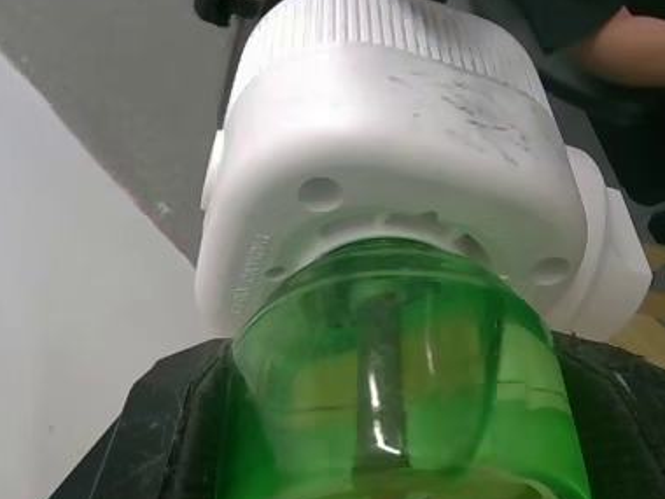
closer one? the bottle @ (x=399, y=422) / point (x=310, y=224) The bottle @ (x=399, y=422)
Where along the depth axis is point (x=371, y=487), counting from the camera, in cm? 6.6 cm
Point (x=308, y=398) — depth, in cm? 7.2 cm
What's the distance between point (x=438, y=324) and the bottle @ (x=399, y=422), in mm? 13 mm
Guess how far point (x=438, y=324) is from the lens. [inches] 2.9 in
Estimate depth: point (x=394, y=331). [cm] 7.4 cm
